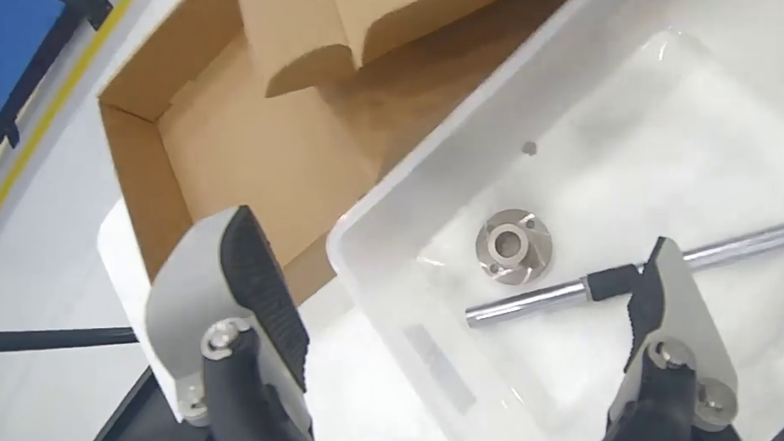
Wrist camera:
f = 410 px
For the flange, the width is 5.6 centimetres.
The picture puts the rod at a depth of 29.0 centimetres.
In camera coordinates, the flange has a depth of 29.4 centimetres.
